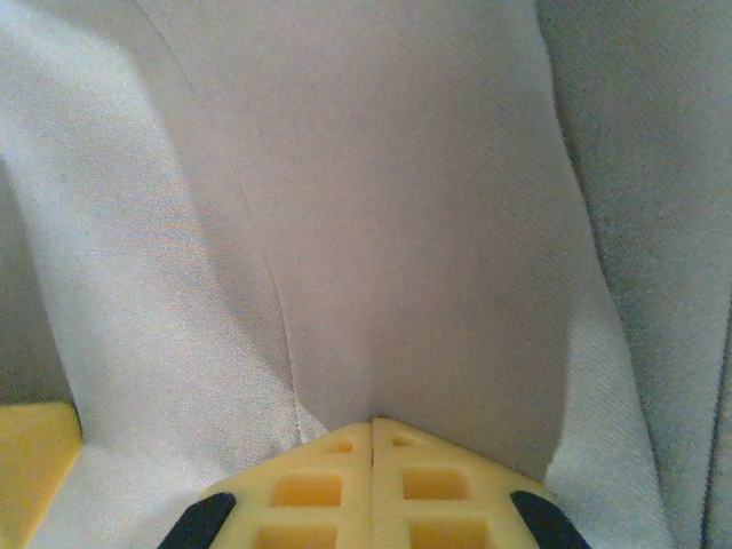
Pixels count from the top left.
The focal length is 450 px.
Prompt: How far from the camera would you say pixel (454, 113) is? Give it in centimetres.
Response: 7.7 cm

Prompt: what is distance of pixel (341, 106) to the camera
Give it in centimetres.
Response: 8.3 cm

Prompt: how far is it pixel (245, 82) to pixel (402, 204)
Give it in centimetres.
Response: 4.1 cm

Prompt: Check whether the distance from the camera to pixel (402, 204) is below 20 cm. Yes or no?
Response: yes

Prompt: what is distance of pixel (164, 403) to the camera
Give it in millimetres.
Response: 113 mm

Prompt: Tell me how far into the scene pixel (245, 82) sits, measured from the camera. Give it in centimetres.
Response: 9.0 cm

